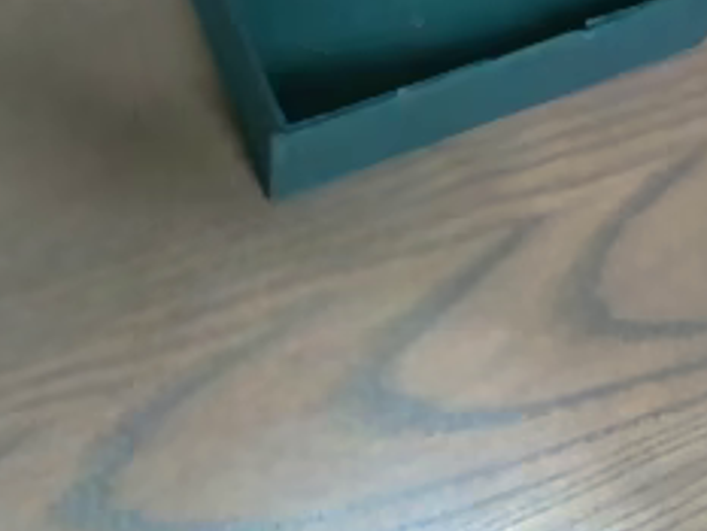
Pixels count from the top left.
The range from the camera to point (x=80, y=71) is 0.409 m.
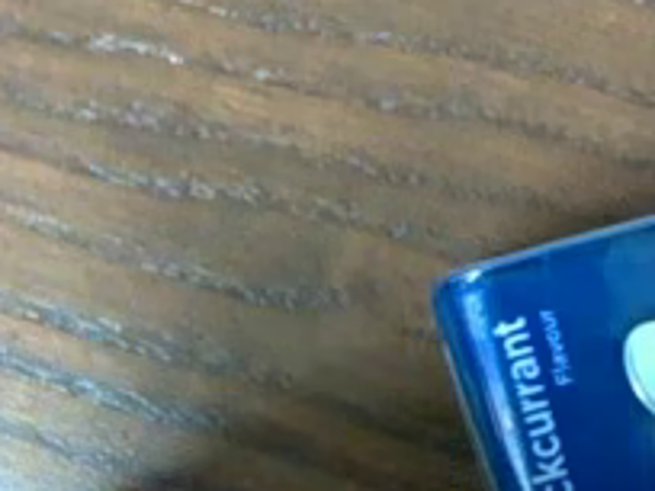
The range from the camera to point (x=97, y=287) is 0.113 m.
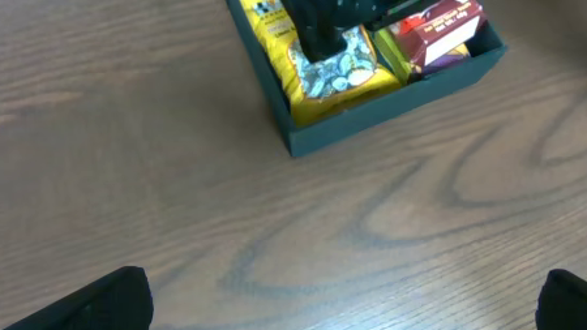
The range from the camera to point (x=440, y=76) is 0.343 m.
